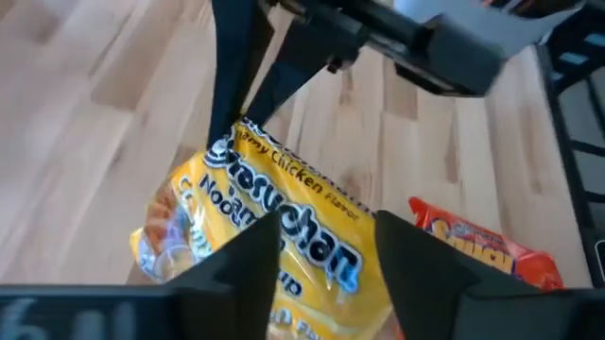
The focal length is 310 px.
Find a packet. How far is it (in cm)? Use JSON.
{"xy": [527, 263], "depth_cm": 24.3}
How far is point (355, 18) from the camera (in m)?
0.13
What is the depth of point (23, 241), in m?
0.20
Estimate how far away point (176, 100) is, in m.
0.27
